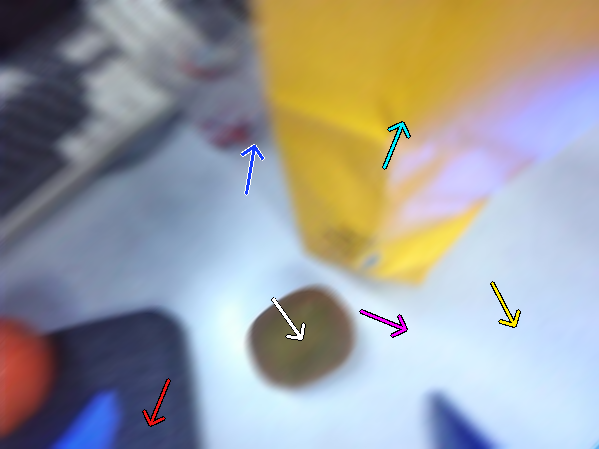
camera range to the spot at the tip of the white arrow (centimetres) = 27
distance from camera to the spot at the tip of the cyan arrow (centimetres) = 13
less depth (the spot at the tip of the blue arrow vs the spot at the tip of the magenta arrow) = spot at the tip of the magenta arrow
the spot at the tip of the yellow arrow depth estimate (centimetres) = 30
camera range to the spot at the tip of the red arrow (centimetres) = 29
